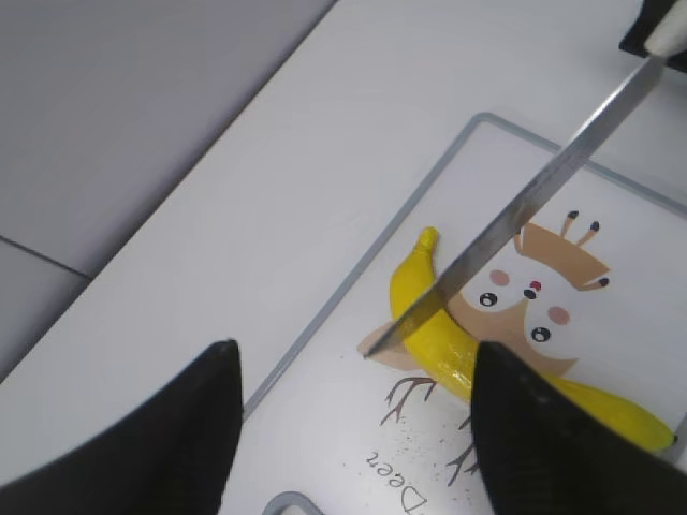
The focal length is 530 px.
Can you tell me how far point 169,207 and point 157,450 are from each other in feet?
1.348

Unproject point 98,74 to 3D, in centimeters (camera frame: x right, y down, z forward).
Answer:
(-17.3, -11.6, 37.0)

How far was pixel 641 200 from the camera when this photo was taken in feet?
1.181

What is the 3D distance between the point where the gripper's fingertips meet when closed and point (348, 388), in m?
0.248

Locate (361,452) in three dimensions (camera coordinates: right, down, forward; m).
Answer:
(0.009, 0.137, 0.342)

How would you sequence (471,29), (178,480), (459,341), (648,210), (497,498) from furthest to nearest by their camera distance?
(471,29) > (648,210) > (459,341) > (497,498) > (178,480)

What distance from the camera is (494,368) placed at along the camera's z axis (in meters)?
0.103

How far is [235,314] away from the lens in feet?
1.336

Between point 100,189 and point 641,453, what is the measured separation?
42.8cm

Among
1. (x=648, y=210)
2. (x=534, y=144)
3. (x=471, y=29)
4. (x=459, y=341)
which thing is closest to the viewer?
(x=459, y=341)

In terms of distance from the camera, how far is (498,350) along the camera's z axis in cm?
11.2

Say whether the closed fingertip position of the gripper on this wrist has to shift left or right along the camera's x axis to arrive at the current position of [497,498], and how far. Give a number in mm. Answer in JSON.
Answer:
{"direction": "right", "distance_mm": 27}

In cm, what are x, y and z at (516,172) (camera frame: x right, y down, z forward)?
(12.5, -5.0, 38.9)

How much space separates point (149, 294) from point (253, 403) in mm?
136

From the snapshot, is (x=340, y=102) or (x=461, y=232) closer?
(x=461, y=232)

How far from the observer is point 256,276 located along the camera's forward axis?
0.415 metres

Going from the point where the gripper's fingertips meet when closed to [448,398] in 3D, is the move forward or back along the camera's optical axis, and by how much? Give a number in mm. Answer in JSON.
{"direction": "forward", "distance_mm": 220}

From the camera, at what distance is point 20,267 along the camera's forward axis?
0.407 m

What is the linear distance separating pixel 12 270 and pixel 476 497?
0.366 m

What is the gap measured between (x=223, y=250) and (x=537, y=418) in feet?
1.219

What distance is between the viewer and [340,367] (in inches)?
14.39

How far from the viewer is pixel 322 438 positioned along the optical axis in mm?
351

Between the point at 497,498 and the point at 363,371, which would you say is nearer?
the point at 497,498

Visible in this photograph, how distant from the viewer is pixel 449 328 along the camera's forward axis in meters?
0.330

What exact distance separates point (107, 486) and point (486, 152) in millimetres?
375

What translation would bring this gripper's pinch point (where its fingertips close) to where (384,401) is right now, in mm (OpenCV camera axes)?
(23, 74, 229)

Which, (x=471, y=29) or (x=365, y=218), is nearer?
(x=365, y=218)
